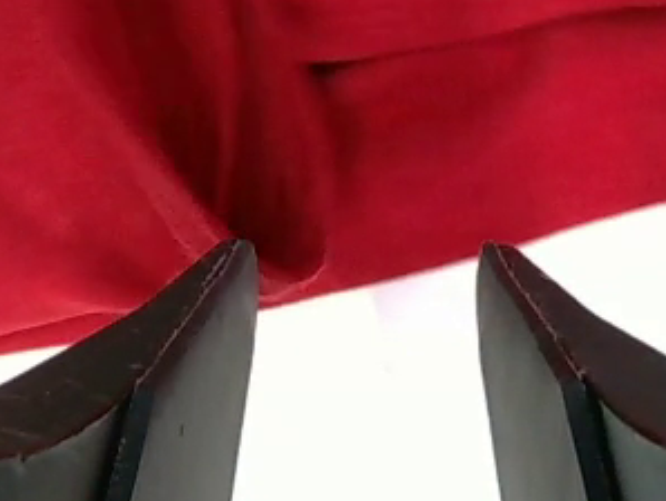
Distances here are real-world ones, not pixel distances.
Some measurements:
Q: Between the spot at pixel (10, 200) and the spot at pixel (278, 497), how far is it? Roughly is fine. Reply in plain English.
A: The vector from the spot at pixel (278, 497) to the spot at pixel (10, 200) has a length of 4 inches.
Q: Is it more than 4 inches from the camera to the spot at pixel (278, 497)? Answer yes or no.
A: Yes.
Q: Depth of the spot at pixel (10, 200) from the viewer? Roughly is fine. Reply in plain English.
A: The depth at the spot at pixel (10, 200) is 7 inches.
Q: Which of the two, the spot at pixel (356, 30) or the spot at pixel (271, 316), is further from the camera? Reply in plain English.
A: Between the spot at pixel (356, 30) and the spot at pixel (271, 316), the one lying at greater depth is the spot at pixel (271, 316).
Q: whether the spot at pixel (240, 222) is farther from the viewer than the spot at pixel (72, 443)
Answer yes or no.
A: Yes.
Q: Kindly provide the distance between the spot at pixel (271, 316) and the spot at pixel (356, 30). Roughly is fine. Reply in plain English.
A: The distance of the spot at pixel (271, 316) from the spot at pixel (356, 30) is about 3 inches.
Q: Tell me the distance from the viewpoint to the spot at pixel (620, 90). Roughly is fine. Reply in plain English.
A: The depth at the spot at pixel (620, 90) is 7 inches.
